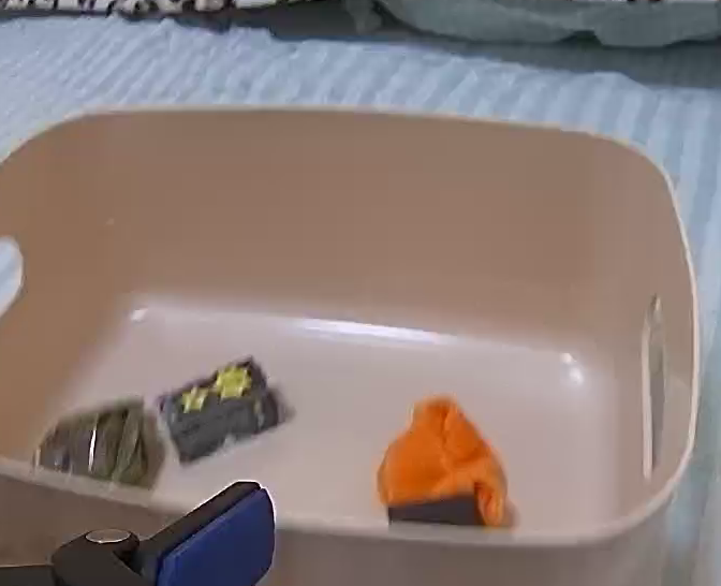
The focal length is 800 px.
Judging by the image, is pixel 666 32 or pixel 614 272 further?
pixel 666 32

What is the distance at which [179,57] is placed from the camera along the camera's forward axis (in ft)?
2.145

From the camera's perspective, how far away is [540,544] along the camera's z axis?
6.79 inches

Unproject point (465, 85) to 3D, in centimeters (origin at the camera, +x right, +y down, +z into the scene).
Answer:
(7.4, -15.4, 57.9)

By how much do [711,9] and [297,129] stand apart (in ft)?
1.343

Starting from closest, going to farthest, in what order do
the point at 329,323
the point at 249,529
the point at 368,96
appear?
1. the point at 249,529
2. the point at 329,323
3. the point at 368,96

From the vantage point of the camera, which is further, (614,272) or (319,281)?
(319,281)

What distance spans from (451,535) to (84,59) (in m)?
0.629

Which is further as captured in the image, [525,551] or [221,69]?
[221,69]

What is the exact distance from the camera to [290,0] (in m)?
0.645

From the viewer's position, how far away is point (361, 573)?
19.6 cm

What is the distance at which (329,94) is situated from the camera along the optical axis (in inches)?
22.78

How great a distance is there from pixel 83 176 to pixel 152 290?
0.243ft

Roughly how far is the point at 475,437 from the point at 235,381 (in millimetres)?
109

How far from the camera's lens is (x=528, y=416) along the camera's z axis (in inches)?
13.67

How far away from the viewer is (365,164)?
35.3cm

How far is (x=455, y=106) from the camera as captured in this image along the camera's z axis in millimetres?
553

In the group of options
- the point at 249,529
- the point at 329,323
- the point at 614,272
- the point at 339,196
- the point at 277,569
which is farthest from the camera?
the point at 329,323

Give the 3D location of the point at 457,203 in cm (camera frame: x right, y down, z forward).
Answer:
(4.2, -3.9, 35.0)

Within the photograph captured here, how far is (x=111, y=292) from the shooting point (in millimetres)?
417

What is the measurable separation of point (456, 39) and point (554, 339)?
1.186 feet

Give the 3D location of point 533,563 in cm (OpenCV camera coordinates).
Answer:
(3.9, 6.4, 17.9)

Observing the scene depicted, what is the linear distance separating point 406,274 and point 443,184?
0.052m
